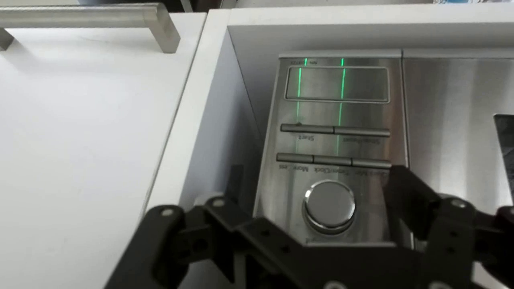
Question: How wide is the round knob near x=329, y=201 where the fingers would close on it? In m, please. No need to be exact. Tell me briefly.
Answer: To fit around the round knob near x=329, y=201, the fingers should spread 0.03m.

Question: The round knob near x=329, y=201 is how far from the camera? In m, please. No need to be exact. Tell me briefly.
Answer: The round knob near x=329, y=201 lies at roughly 0.16m from the camera.

